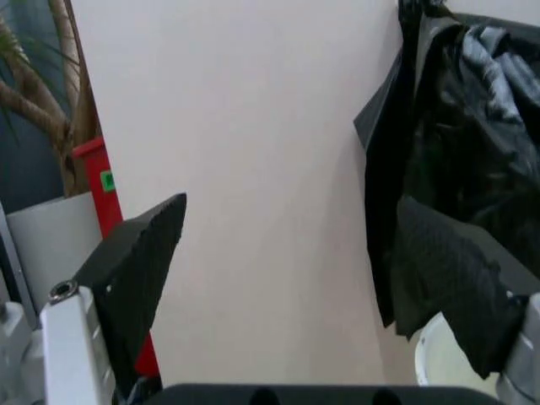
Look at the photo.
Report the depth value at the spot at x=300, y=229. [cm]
approximately 54.2 centimeters
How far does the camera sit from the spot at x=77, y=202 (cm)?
approximately 78.1 centimeters
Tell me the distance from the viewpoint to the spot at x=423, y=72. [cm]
approximately 41.8 centimeters
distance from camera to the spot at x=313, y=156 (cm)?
approximately 51.9 centimeters
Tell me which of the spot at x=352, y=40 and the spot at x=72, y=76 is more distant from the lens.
the spot at x=72, y=76
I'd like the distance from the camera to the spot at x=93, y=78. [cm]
approximately 53.2 centimeters
